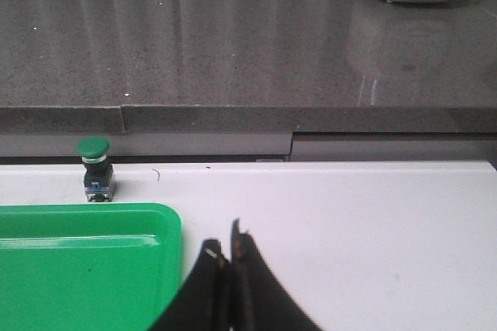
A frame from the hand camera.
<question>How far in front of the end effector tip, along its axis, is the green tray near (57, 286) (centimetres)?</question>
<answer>The along-axis distance from the fingertips to the green tray near (57, 286) works out to 24.8 centimetres.</answer>
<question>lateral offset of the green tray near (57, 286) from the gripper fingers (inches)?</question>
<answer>The horizontal offset in the image from the tool tip to the green tray near (57, 286) is 6.6 inches left.</answer>
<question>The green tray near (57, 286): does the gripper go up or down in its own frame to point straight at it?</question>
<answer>In the gripper's own frame, the vertical direction toward the green tray near (57, 286) is down.</answer>
